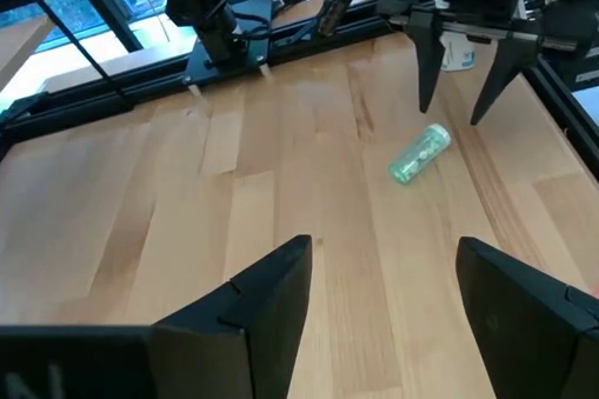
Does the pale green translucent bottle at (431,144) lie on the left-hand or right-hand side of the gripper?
right
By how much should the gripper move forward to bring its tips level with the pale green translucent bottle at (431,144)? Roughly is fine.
about 0.26 m
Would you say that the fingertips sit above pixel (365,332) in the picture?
yes
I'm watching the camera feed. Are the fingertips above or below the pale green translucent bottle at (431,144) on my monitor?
below
